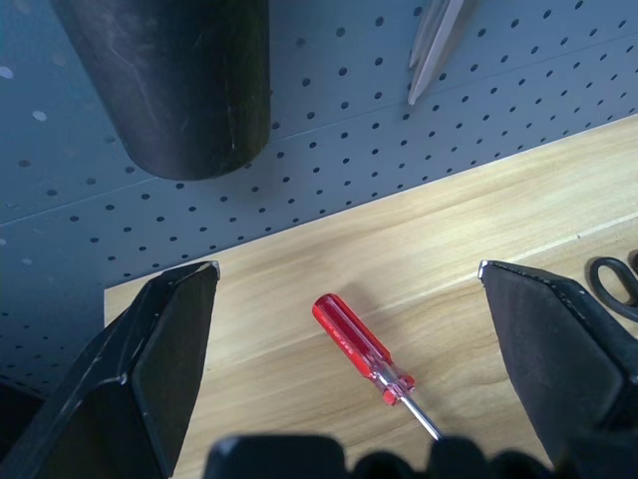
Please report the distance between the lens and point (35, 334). 33.2 centimeters.
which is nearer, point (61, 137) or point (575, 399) Point (575, 399).
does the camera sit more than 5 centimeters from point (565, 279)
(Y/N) Y.
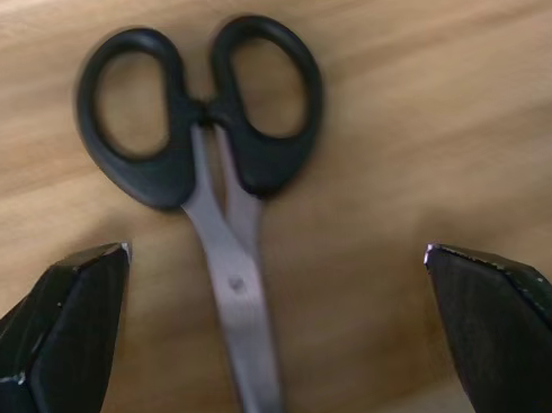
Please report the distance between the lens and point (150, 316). 10.1 centimeters.
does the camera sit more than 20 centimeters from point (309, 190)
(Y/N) N.
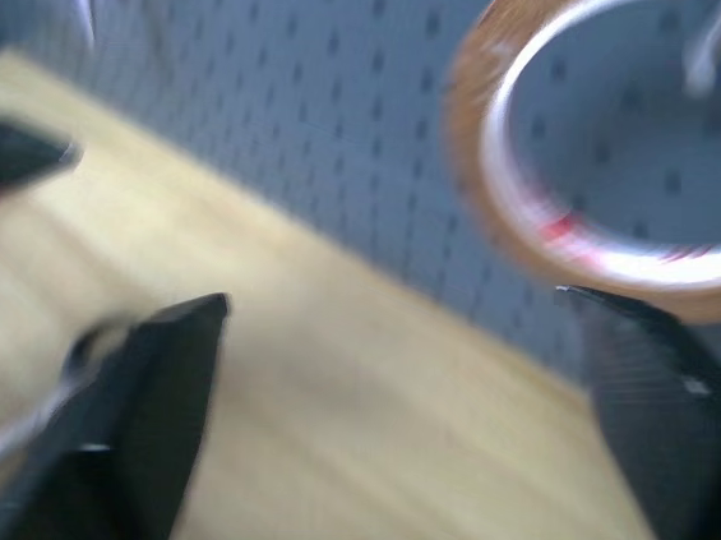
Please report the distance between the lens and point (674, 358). 7.3 centimeters.
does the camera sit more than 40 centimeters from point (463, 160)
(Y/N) N.
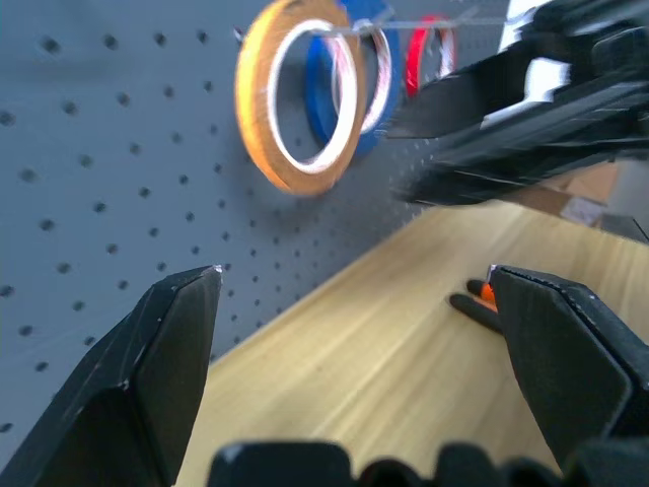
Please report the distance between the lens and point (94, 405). 5.8 centimeters.
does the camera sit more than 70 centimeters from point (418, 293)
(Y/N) N.
